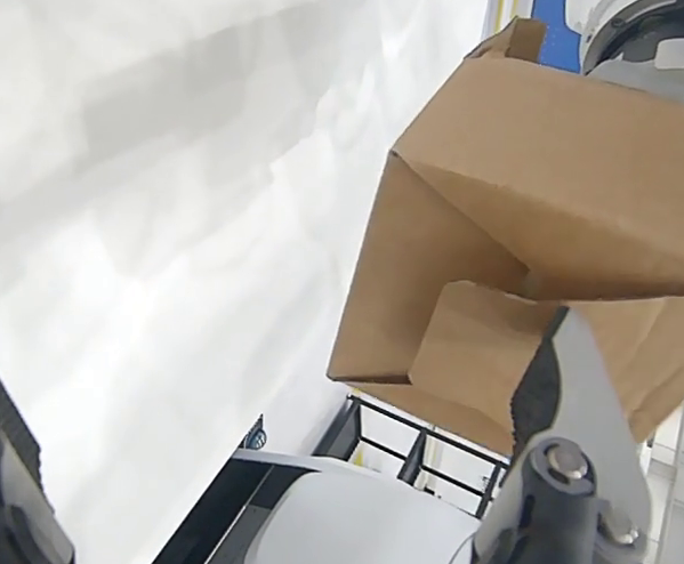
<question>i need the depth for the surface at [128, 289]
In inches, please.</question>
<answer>That's 9.1 inches.</answer>
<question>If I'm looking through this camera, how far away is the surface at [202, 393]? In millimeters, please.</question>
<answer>Depth: 326 millimeters.</answer>
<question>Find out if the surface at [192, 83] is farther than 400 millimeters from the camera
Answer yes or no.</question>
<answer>No</answer>
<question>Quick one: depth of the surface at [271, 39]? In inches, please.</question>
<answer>About 10.5 inches from the camera.</answer>
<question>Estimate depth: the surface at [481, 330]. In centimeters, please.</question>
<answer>I'd estimate 14.1 centimeters.</answer>
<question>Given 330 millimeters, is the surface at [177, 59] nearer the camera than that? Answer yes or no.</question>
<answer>Yes</answer>
